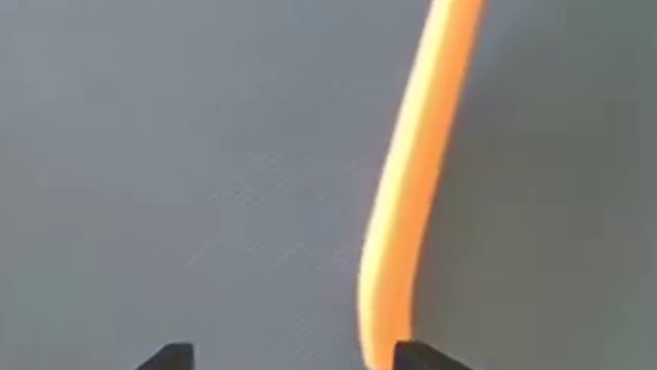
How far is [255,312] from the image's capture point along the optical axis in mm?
194

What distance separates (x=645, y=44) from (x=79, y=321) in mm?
163

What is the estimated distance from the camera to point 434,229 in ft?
0.598

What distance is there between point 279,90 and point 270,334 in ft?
0.221

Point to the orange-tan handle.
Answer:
[418,140]

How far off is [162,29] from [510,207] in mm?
97

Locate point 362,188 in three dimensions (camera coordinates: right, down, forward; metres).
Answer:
(0.008, 0.001, 0.182)

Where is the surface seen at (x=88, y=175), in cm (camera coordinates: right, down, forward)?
(-6.7, -0.3, 19.0)

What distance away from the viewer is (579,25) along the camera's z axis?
168mm

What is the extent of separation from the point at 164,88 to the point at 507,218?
0.303ft

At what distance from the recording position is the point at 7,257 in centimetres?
20.0

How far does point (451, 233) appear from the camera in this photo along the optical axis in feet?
0.597

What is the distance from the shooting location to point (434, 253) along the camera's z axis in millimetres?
184

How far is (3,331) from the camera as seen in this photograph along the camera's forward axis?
20.6 centimetres

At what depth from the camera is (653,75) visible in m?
0.168

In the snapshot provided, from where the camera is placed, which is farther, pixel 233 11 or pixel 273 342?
pixel 273 342
